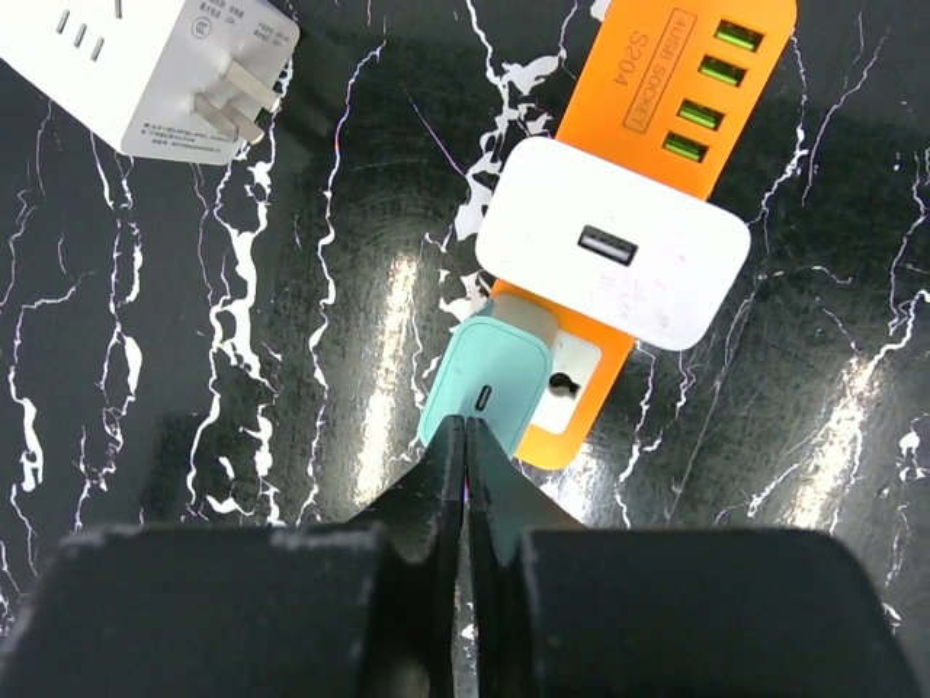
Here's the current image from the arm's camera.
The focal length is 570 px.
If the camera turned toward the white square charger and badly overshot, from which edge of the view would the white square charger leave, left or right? left
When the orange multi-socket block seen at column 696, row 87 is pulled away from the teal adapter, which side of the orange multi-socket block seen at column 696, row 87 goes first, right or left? right
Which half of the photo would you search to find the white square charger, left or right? right
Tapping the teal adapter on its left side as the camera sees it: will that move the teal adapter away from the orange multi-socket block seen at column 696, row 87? no
